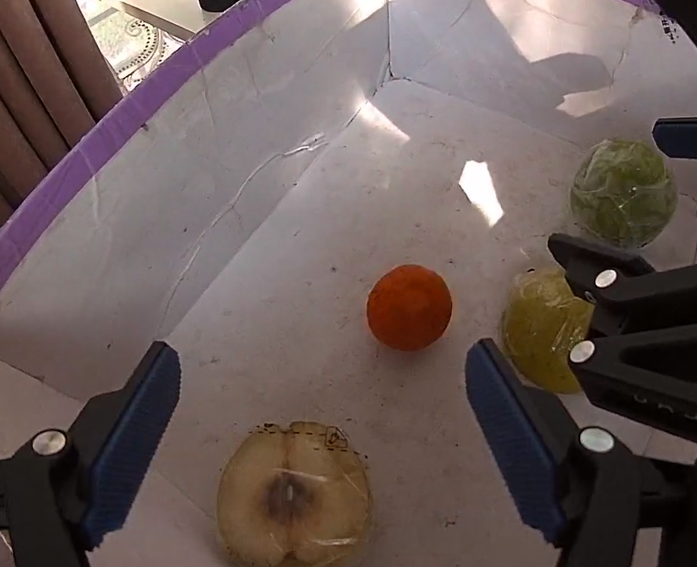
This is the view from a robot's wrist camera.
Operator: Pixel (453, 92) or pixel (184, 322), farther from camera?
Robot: pixel (453, 92)
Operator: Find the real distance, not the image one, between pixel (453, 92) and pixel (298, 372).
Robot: 21.2 cm
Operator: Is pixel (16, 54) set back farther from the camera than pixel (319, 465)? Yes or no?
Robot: yes
